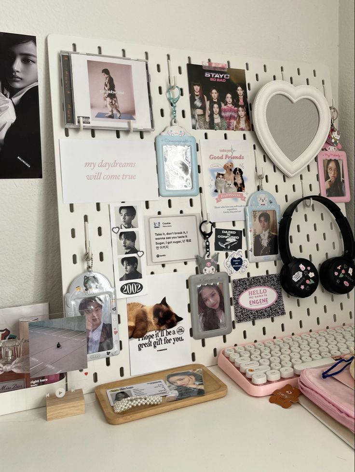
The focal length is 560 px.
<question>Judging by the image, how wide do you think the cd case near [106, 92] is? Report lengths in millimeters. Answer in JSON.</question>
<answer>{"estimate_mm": 148}</answer>
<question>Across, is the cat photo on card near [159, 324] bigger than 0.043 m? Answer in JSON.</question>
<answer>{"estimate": true}</answer>
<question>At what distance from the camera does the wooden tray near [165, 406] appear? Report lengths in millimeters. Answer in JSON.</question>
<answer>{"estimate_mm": 770}</answer>
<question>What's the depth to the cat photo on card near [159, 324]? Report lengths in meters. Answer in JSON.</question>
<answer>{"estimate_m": 0.874}</answer>
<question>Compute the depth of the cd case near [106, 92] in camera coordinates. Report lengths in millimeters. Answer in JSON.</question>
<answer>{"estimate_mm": 860}</answer>
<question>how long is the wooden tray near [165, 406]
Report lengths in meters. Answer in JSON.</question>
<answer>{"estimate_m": 0.179}</answer>
